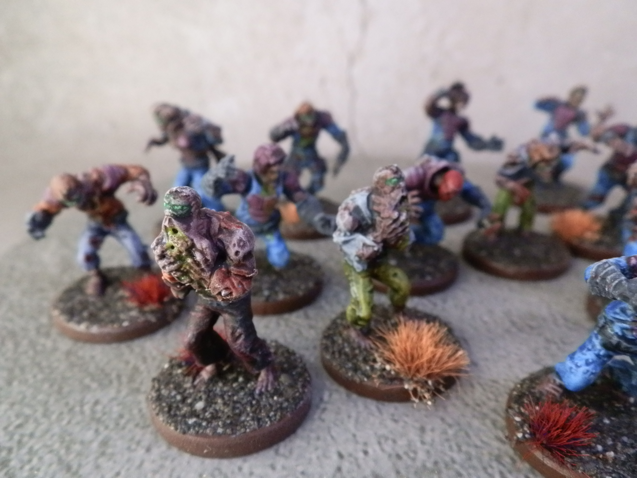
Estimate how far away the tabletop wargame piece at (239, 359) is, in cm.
7.5
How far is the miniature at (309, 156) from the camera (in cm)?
13.9
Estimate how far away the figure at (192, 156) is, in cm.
13.5
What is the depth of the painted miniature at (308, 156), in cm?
13.9
